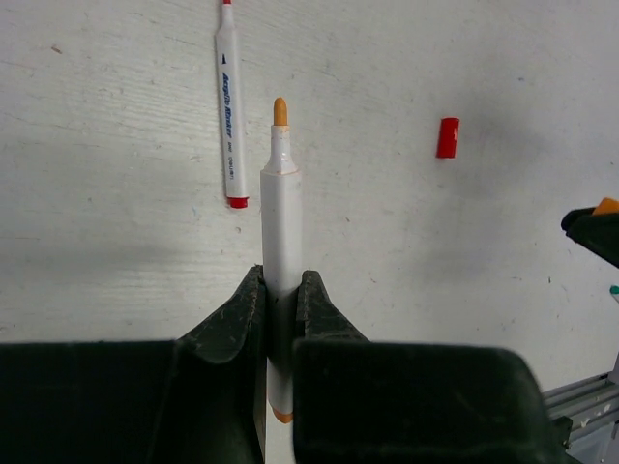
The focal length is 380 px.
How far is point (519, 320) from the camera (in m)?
0.42
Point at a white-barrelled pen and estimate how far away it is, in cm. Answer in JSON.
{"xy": [280, 176], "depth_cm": 10.8}
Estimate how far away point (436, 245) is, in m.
0.32
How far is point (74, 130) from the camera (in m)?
0.18
